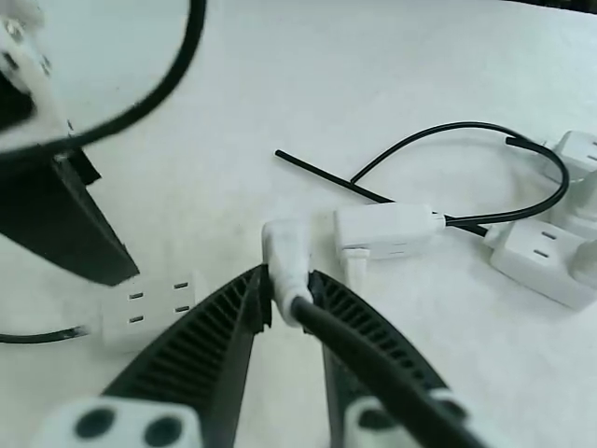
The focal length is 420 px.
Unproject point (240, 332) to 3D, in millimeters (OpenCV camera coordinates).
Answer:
(-13, 28, 105)

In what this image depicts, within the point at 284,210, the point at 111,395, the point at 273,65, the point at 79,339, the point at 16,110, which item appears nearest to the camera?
the point at 111,395

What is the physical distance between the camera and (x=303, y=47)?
0.338m

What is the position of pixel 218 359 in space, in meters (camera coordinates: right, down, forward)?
(-0.016, 0.031, 0.093)

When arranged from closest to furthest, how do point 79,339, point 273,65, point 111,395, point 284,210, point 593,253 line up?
point 111,395 → point 593,253 → point 79,339 → point 284,210 → point 273,65

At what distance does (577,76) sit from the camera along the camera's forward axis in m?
0.303

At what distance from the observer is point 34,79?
0.101 m

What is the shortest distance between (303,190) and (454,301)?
4.17 inches

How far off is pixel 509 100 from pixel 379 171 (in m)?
0.112

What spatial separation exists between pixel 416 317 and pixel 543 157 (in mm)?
138

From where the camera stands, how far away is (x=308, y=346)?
8.30 inches

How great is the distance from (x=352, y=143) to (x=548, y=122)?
130 millimetres

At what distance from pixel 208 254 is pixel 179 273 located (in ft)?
0.061

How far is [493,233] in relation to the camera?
0.739ft

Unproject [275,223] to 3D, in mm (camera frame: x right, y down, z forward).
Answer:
(-6, 2, 149)

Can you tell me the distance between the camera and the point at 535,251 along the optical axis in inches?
8.25

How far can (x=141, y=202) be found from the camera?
0.264 meters

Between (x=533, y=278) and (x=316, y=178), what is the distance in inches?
5.09

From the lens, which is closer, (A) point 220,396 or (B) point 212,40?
(A) point 220,396

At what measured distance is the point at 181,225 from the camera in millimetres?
252

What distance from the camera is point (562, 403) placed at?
19.0 cm

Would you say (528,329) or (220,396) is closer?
(220,396)

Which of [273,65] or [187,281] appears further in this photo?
[273,65]
